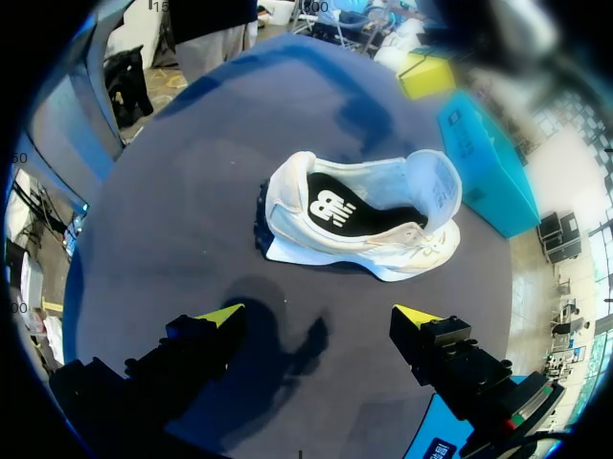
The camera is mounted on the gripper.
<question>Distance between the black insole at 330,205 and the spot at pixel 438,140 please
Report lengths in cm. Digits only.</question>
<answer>46.2</answer>
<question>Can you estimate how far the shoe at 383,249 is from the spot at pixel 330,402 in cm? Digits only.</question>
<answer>20.1</answer>
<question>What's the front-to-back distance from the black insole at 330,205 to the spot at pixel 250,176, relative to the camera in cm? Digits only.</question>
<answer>5.7</answer>
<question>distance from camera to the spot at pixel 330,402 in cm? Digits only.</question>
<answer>18.8</answer>
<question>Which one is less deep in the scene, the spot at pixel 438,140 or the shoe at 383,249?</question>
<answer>shoe at 383,249</answer>
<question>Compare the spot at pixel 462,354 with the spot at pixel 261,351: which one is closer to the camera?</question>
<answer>spot at pixel 462,354</answer>
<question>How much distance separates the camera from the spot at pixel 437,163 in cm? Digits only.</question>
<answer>14.4</answer>
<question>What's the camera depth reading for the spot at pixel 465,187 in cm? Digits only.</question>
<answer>34.7</answer>
